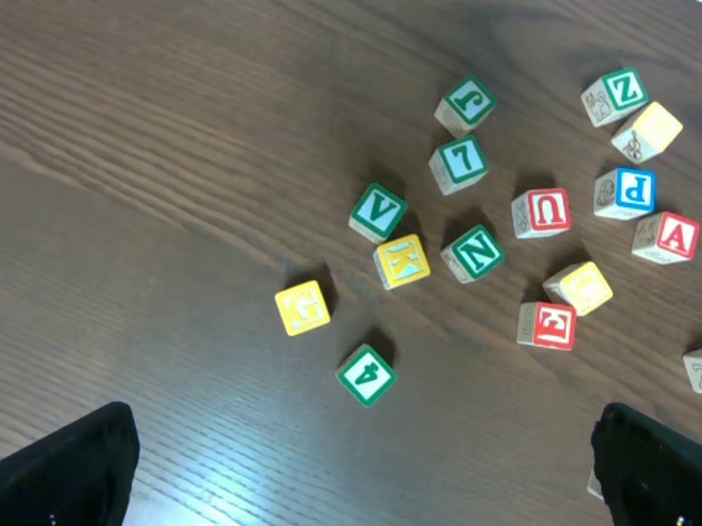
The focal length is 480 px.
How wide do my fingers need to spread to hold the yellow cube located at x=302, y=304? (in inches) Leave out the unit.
1.2
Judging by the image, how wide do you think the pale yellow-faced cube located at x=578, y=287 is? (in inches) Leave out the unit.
1.4
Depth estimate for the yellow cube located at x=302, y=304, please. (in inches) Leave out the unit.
12.5
